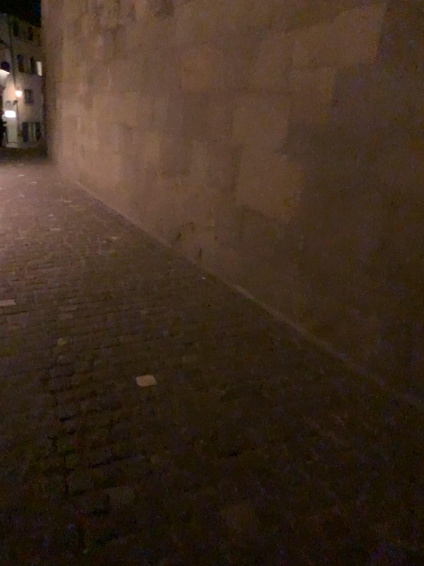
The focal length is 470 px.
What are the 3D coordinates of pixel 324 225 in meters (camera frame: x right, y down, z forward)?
(0.64, -0.29, 2.67)

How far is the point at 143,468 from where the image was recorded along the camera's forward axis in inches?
69.6

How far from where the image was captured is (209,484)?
172 centimetres

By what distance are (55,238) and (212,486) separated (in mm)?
3340

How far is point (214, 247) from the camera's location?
379 centimetres

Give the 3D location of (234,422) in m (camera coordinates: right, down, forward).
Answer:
(0.10, 0.63, 2.04)

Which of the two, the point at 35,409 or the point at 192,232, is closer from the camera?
the point at 35,409

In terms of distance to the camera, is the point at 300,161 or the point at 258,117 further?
the point at 258,117

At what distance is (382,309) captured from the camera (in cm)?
236

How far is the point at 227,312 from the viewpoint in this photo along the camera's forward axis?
3.07m

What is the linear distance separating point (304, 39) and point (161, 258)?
2064 millimetres

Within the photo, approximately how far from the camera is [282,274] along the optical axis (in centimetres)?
303

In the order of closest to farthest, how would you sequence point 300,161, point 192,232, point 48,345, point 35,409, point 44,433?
point 44,433 → point 35,409 → point 48,345 → point 300,161 → point 192,232

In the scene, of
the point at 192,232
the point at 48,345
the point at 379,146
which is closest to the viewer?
the point at 379,146

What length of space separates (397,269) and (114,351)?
1517 millimetres

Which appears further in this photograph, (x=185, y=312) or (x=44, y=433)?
(x=185, y=312)

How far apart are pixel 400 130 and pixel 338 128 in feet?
1.33

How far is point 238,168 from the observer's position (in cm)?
338

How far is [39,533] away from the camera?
150 centimetres

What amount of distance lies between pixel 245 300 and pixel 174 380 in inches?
42.6

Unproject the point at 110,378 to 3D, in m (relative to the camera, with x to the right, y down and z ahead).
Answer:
(-0.50, 0.50, 2.32)

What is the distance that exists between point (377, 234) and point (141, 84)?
11.5ft

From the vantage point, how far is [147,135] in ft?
15.8
